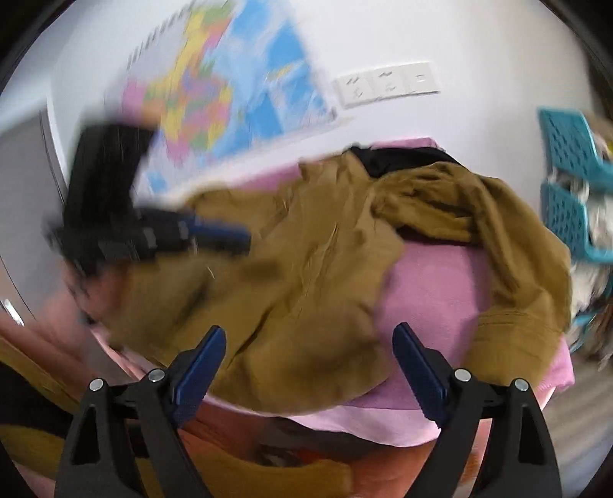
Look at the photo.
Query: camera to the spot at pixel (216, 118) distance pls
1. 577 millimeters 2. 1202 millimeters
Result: 1
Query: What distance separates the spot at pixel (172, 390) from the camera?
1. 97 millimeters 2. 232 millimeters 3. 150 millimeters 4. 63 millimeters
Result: 4
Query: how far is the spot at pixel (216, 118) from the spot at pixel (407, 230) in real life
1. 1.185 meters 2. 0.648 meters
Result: 2
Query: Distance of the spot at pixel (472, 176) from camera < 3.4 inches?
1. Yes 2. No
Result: 2
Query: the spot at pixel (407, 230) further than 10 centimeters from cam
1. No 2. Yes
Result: 2
